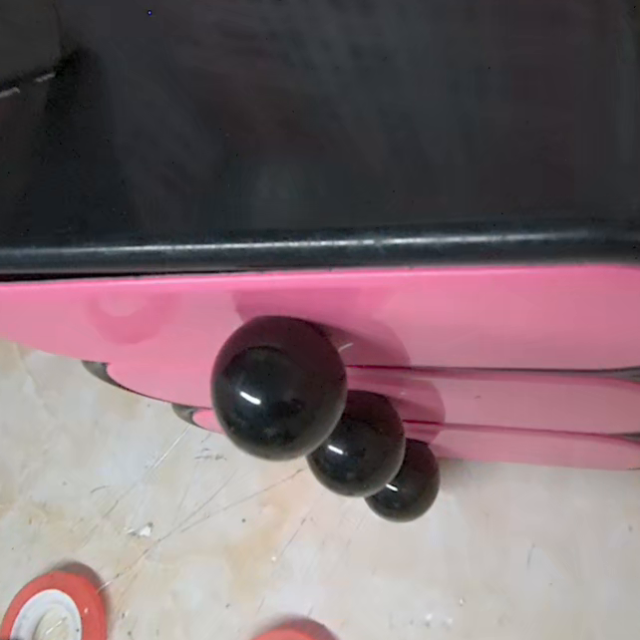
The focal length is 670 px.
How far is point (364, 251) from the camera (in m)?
0.12
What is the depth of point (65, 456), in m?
0.35
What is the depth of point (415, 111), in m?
0.13
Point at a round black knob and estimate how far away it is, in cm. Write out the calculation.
Position in the image: (275, 368)
Edge pixels: (211, 388), (345, 388)
Size in the image = 345 - 211 = 134 px
Physical size ≈ 2.8 cm
Distance = focal length × physical size / size in the image = 670 × 2.8 / 134 = 14.0 cm
